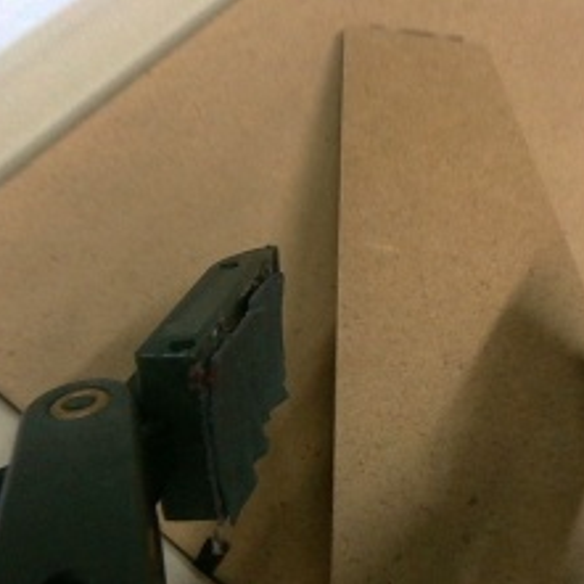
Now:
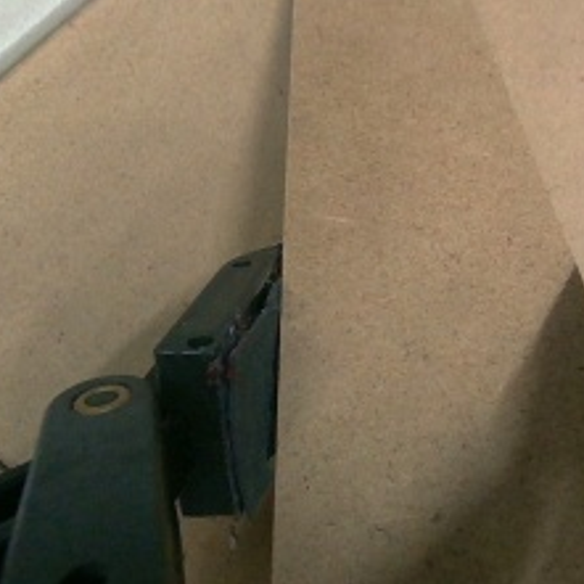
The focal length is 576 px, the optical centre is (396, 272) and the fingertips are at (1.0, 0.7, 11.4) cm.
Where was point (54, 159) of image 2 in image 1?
[128, 188]
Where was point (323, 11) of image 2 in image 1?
[369, 72]
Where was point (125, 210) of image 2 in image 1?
[189, 235]
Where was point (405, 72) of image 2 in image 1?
[440, 126]
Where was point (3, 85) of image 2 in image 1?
[89, 122]
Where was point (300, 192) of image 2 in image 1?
[352, 223]
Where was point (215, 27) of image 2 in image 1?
[272, 81]
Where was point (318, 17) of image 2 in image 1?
[365, 76]
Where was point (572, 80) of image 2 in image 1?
[580, 140]
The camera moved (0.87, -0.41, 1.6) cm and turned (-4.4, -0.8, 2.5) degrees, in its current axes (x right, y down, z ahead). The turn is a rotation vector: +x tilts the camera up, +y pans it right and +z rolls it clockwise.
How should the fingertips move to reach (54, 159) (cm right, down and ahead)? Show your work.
Match in image 1: (128, 188)
Lens distortion: small
Without the rotation = (128, 188) rotated by (4.4, 0.8, -2.5) degrees = (130, 155)
Parallax in x = 130 - 54 = 76 px
Pixels from centre = 130 - 396 = -266 px
Depth = (focal length * move right - pixels from centre * move ahead) / parallax = (576 * 0.87 - (-266) * 1.6) / 76 = (501.12 - (-425.6)) / 76 = 926.72 / 76 = 12.2 cm
Right of the camera = (x - centre x) * depth / focal length = (54 - 396) * 12.2 / 576 = -7.2 cm
Down from the camera = (y - centre y) * depth / focal length = (159 - 272) * 12.2 / 576 = -2.4 cm
Offset = (right, down, depth) - fingertips = (-7.2, -2.4, 12.2) - (1.0, 0.7, 11.4) = (-8.2, -3.1, 0.8) cm
Would closing now pinch that exact spot? no
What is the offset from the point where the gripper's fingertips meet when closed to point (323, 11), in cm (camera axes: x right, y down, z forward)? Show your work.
Match in image 1: (369, 72)
Lens distortion: small
Without the rotation = (369, 72) rotated by (4.4, 0.8, -2.5) degrees = (366, 22)
Parallax in x = 366 - 323 = 43 px
Pixels from centre = 366 - 396 = -30 px
Depth = (focal length * move right - pixels from centre * move ahead) / parallax = (576 * 0.87 - (-30) * 1.6) / 43 = (501.12 - (-48)) / 43 = 549.12 / 43 = 12.8 cm
Right of the camera = (x - centre x) * depth / focal length = (323 - 396) * 12.8 / 576 = -1.6 cm
Down from the camera = (y - centre y) * depth / focal length = (11 - 272) * 12.8 / 576 = -5.8 cm
Offset = (right, down, depth) - fingertips = (-1.6, -5.8, 12.8) - (1.0, 0.7, 11.4) = (-2.6, -6.5, 1.4) cm
Would closing now pinch that exact spot? no
